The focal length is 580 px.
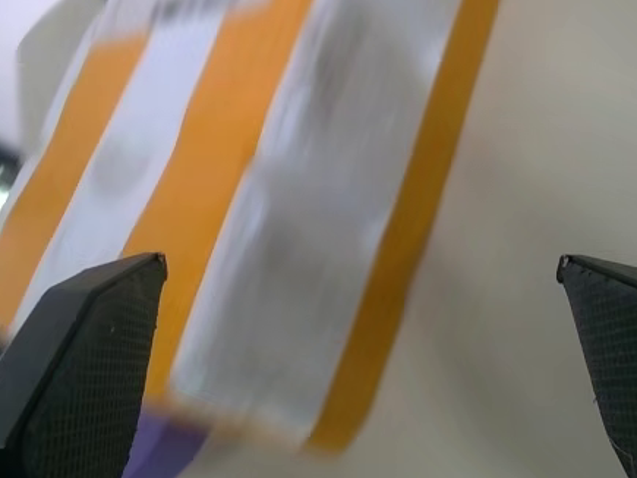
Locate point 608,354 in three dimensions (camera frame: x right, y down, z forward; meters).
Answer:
(0.044, 0.017, 0.089)

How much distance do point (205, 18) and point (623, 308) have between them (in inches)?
7.72

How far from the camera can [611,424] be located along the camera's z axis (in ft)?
0.290

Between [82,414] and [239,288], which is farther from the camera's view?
[239,288]

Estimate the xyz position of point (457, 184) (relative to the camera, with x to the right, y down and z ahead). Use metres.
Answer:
(0.061, -0.024, 0.255)

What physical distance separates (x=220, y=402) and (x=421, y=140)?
5.11 inches

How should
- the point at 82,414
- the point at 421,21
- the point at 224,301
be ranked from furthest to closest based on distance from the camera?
1. the point at 421,21
2. the point at 224,301
3. the point at 82,414

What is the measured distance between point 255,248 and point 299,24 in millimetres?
79

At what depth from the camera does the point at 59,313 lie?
0.070 metres

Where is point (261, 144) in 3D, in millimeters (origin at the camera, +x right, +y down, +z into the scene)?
(-18, -30, 184)

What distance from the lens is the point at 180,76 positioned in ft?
0.729

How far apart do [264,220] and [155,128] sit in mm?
69

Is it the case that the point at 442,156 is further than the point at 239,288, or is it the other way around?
the point at 442,156

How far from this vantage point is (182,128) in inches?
8.20

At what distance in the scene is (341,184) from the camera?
20.4 cm

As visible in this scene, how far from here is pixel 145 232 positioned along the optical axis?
0.198 m

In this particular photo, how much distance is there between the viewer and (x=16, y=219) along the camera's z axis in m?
0.249

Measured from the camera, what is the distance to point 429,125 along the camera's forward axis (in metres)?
0.241

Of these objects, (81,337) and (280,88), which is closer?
(81,337)

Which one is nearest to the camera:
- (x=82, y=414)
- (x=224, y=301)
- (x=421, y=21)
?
(x=82, y=414)

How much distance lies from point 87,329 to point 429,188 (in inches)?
7.58

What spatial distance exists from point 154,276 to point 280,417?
11.2 cm

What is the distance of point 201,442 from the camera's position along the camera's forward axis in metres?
0.226
